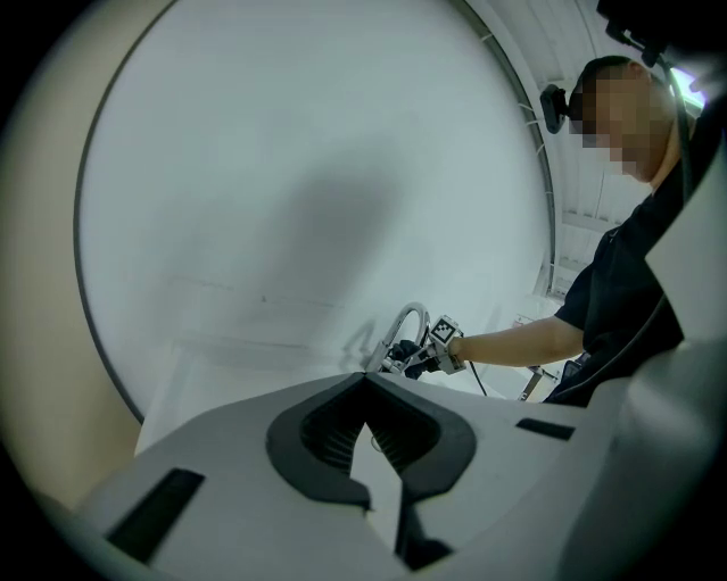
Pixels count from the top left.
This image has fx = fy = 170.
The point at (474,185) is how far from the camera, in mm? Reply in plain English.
The point at (474,185) has a depth from the camera of 561 mm.
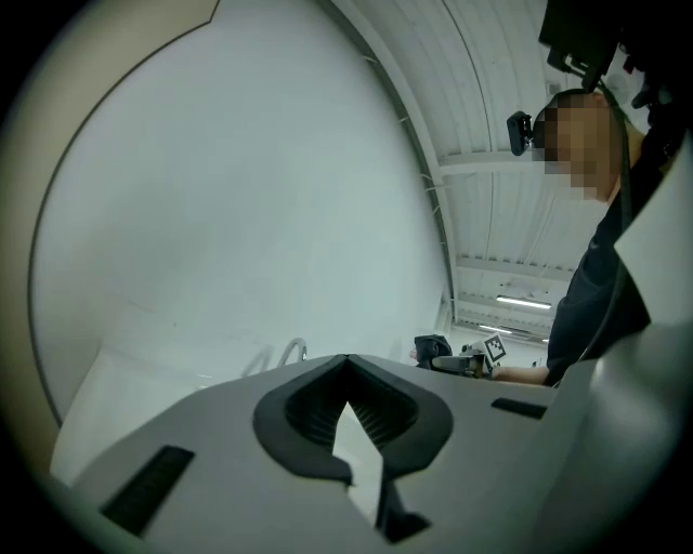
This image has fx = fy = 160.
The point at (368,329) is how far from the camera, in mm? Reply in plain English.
The point at (368,329) has a depth from the camera of 965 mm.
